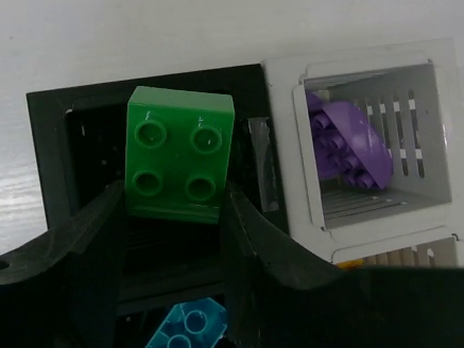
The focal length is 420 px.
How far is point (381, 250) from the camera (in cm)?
20.5
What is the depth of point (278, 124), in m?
0.197
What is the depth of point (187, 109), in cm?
11.9
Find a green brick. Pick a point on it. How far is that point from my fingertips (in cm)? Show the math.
Where the fingertips would meet: at (173, 191), depth ≈ 14.9 cm
Green brick: at (178, 131), depth ≈ 12.1 cm
Ahead = object depth - fingertip depth = 12.1 - 14.9 = -2.8 cm
Right of the fingertips ≈ 0.3 cm
Down from the fingertips ≈ -2.1 cm
Straight-line distance = sqrt(ahead^2 + right^2 + down^2) = sqrt((-2.8)^2 + 0.3^2 + (-2.1)^2) = 3.5 cm
